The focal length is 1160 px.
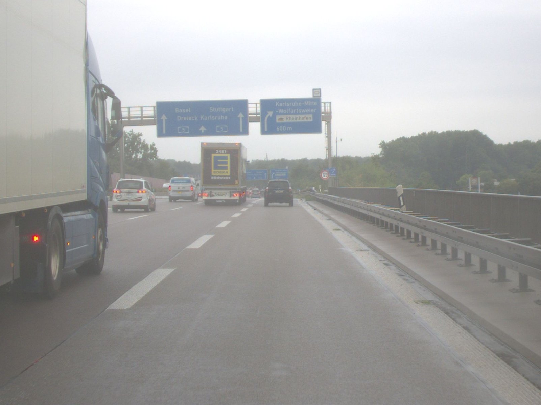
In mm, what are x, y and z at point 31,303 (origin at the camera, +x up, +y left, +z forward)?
(-1145, 2715, 13197)

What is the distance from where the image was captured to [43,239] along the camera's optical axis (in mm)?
13221

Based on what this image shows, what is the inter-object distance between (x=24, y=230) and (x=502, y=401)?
21.7 ft

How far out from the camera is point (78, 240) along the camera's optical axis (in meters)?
15.3

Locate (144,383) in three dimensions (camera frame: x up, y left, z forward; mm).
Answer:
(-1260, 883, 8139)

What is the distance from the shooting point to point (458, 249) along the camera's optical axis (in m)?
20.0

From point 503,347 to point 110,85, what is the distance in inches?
385

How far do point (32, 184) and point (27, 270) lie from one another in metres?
1.00

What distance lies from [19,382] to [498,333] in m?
4.56

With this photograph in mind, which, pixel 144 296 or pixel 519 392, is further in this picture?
pixel 144 296

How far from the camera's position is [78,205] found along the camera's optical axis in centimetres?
1656

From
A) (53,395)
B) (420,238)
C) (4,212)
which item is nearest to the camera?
(53,395)

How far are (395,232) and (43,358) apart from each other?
1873cm

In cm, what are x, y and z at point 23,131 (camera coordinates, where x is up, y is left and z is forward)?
(72, 252, 1189)

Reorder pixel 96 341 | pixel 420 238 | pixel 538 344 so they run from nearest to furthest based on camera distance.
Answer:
pixel 538 344, pixel 96 341, pixel 420 238

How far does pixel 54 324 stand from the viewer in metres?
11.4

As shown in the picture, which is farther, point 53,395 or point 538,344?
point 538,344

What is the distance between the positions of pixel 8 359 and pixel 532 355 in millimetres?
4184

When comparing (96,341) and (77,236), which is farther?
(77,236)

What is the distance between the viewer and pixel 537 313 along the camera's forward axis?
1113 centimetres

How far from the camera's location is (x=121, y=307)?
508 inches

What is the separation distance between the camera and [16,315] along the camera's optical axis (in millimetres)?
12209

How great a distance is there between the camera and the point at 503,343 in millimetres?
9976
